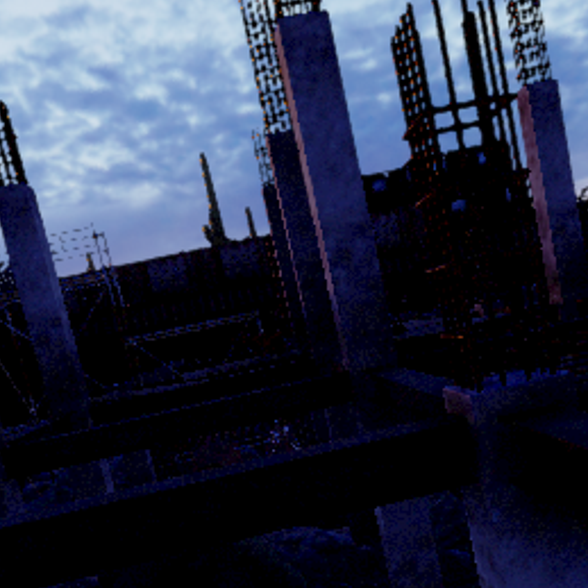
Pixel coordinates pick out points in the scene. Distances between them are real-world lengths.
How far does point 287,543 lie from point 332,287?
28.6 ft

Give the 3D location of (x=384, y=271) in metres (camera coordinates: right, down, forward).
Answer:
(4.87, -1.04, 39.12)

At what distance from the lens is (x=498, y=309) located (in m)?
18.8

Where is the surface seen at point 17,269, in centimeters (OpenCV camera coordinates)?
(-495, -36, 1366)

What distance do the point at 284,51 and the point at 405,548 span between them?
6.16 metres

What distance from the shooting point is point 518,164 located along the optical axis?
13.4 feet

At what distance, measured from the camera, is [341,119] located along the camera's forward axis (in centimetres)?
906

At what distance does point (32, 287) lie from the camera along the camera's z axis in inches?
538

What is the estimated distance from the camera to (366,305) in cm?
896

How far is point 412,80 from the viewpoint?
4232mm

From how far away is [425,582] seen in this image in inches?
347

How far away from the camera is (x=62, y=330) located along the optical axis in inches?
537

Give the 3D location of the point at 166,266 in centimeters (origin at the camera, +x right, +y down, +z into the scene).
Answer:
(-683, -124, 4083)

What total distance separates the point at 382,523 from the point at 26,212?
28.7 feet

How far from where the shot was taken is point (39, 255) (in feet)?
45.0
